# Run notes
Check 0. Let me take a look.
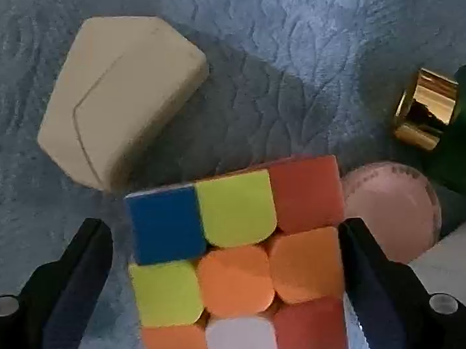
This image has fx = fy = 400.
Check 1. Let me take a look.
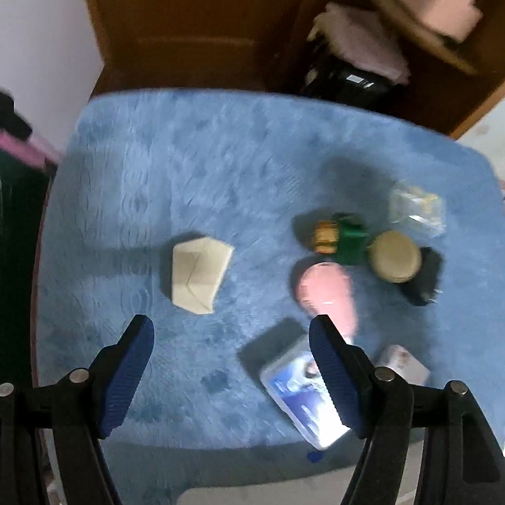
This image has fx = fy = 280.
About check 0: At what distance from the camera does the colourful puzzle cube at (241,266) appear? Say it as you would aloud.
Nine centimetres.
